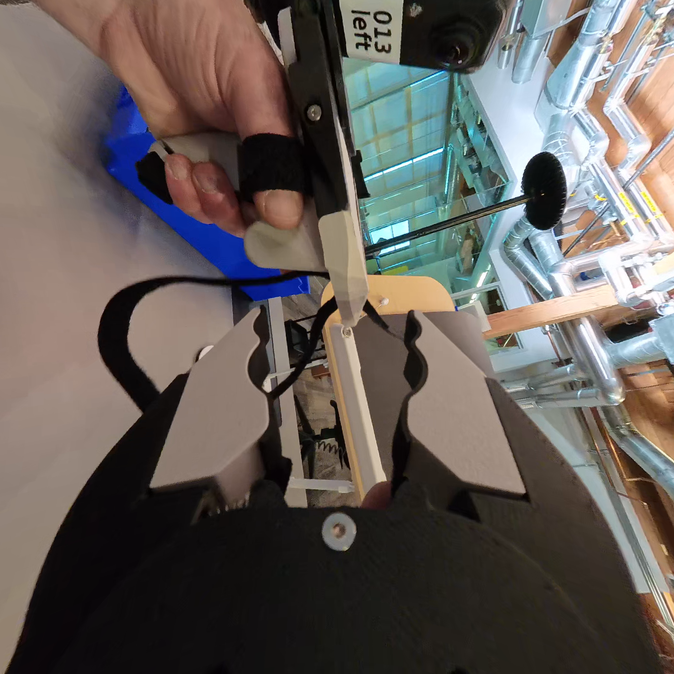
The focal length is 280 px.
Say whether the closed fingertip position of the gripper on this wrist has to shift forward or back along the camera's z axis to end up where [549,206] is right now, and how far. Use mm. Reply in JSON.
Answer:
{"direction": "forward", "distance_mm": 1381}

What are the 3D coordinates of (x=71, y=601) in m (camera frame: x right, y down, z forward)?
(-0.042, 0.042, 0.045)

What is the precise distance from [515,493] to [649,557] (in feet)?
16.91

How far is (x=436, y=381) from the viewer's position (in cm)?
8.8

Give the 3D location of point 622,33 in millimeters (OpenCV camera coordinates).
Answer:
(2478, -2637, 2454)

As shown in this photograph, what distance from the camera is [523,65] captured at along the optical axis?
113.50 inches

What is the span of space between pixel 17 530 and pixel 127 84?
0.25 metres

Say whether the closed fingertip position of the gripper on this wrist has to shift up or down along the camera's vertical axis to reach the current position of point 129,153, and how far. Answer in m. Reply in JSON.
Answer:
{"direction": "up", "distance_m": 0.156}

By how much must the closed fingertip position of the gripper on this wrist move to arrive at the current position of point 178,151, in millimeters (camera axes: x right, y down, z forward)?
(-89, -89, 6)

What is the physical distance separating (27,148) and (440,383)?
0.34 meters

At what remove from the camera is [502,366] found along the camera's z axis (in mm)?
3619

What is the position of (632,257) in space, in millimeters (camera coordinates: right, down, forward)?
(2290, -614, 2192)

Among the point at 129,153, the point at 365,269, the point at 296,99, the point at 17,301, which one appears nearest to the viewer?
the point at 296,99

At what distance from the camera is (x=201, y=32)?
11.7 cm

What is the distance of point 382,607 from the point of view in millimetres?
41

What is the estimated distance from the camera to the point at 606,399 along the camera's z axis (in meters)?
2.41

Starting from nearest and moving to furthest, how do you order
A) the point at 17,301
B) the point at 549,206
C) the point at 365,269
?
the point at 365,269 < the point at 17,301 < the point at 549,206

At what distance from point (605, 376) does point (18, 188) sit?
334.7 centimetres

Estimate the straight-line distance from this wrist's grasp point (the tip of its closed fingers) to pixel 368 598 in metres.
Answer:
0.12

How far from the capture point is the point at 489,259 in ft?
13.23

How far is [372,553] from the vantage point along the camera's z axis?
0.154 ft

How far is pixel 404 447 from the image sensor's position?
0.07 m

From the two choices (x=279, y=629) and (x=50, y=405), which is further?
(x=50, y=405)

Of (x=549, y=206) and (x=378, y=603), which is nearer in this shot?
(x=378, y=603)

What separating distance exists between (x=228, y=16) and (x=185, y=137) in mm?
59

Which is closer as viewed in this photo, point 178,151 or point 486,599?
point 486,599

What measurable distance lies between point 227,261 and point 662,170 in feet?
12.69
